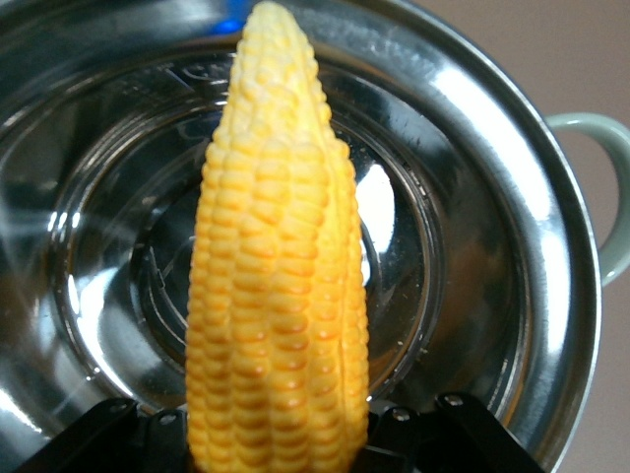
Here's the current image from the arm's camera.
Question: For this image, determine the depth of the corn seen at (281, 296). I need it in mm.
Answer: 91 millimeters.

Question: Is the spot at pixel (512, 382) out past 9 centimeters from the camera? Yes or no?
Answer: Yes

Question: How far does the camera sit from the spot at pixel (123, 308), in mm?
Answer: About 199 millimeters from the camera.

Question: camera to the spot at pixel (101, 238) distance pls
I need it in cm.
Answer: 18.8 centimeters, roughly.

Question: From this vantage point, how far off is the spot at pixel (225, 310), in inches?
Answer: Close to 3.6 inches.

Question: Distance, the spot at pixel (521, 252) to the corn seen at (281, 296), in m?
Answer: It comes to 0.092 meters.

